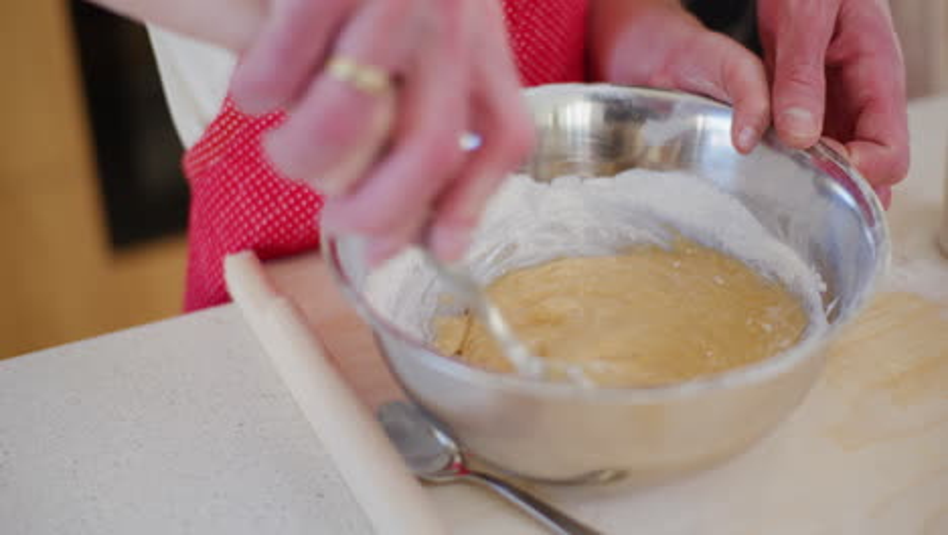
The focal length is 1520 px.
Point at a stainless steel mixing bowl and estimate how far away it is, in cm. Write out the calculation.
Location: (673, 410)
Edges: (458, 434), (839, 159)
Size in pixels = √((839 - 458)² + (434 - 159)²) = 470 px
Physical size ≈ 20.1 cm
Distance from the camera = focal length × physical size / size in pixels = 1520 × 20.1 / 470 = 65.0 cm
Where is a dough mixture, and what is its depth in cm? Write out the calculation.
Location: (635, 317)
Edges: (436, 325), (805, 313)
Size in pixels = √((805 - 436)² + (325 - 313)²) = 369 px
Physical size ≈ 18.1 cm
Distance from the camera = focal length × physical size / size in pixels = 1520 × 18.1 / 369 = 74.6 cm
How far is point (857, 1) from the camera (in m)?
0.835
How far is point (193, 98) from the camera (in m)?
0.888
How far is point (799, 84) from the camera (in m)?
0.772
